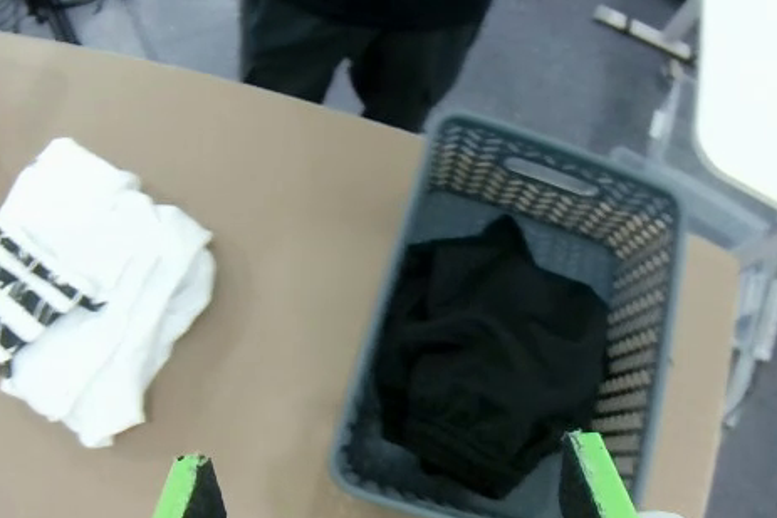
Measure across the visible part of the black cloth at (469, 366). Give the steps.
Actual size ≈ 17.3 cm
Edges: (401, 444), (552, 274)
Size in pixels = √((552 - 401)² + (444 - 274)²) = 227 px
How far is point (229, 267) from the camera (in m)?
0.536
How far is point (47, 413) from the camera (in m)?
0.442
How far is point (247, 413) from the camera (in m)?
0.507
